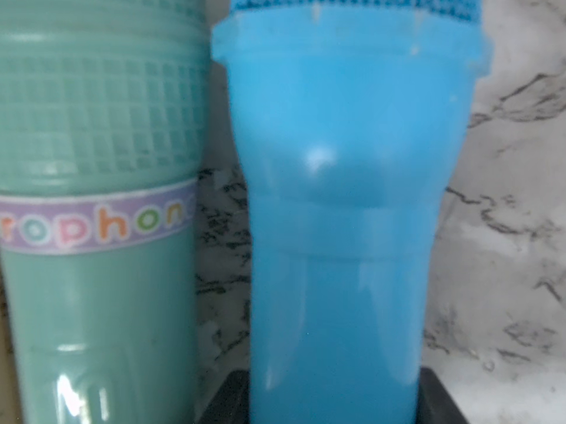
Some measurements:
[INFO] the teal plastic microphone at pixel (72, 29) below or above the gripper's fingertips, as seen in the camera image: above
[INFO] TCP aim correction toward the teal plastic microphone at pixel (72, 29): left by 1.5 inches, then up by 3.1 inches
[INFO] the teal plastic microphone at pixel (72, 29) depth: 2.3 inches
